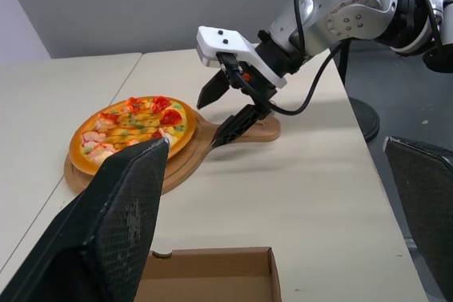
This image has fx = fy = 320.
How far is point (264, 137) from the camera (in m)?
0.416
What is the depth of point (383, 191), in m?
0.342
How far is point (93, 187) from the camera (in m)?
0.067
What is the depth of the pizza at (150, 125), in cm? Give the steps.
Physical size ~ 16.2 cm
Edge pixels: (71, 142), (194, 116)
Size in the image = sqrt((194 - 71)**2 + (142 - 116)**2) = 126 px
Distance = focal length * physical size / size in the image = 320 * 16.2 / 126 = 41.1 cm
